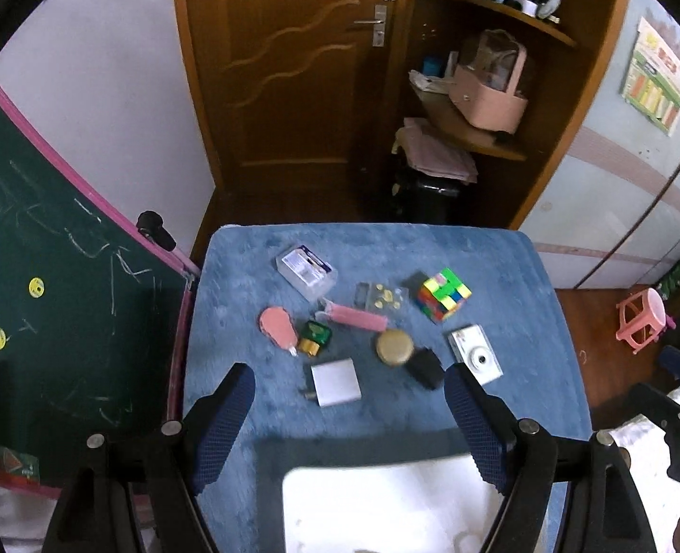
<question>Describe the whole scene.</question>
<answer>A blue-covered surface holds a group of small items, including a colorful puzzle cube, a camera and a clear plastic box, with a white board nearer the gripper. Behind it are a brown door and corner shelves holding a pink basket. A green chalkboard with a pink frame stands on the left.</answer>
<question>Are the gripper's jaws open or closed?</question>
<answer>The gripper is open, with a wide gap between its two jaws.</answer>
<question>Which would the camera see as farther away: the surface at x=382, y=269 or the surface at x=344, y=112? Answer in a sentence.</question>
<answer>The surface at x=344, y=112, it's more distant.</answer>
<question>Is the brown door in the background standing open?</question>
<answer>No, it is shut.</answer>
